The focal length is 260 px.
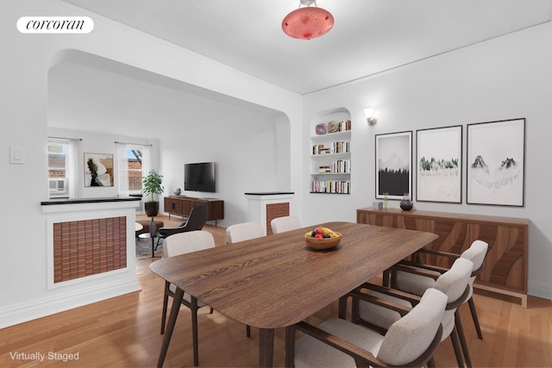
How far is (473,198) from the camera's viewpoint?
10.1 ft

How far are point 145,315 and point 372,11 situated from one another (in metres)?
3.38

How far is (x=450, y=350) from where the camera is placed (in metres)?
1.80

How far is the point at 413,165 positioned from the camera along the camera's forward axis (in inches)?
139

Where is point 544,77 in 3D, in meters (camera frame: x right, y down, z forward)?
(2.69, -1.07, 2.64)

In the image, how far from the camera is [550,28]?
2.60 metres

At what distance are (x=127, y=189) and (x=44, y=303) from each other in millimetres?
6817

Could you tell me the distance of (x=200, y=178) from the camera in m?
7.17

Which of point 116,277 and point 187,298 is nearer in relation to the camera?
point 187,298

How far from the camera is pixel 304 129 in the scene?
4.77 metres

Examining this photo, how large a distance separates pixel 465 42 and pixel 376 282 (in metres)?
2.90

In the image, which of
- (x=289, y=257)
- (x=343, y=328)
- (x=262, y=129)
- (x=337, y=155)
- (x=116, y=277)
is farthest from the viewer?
(x=262, y=129)

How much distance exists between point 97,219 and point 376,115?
373 centimetres

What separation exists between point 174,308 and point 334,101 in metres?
3.84

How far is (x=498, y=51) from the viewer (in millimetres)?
2881

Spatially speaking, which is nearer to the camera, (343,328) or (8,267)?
(343,328)

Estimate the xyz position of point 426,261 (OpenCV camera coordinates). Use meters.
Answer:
(1.71, 0.88, 3.01)

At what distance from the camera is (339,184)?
432 cm

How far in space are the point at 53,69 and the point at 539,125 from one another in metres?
5.82

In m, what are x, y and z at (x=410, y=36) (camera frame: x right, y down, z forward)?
(1.45, -1.60, 2.86)

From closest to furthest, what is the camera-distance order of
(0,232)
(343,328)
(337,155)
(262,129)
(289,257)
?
1. (343,328)
2. (289,257)
3. (0,232)
4. (337,155)
5. (262,129)

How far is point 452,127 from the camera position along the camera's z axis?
320 cm

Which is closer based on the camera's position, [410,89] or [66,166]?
[410,89]
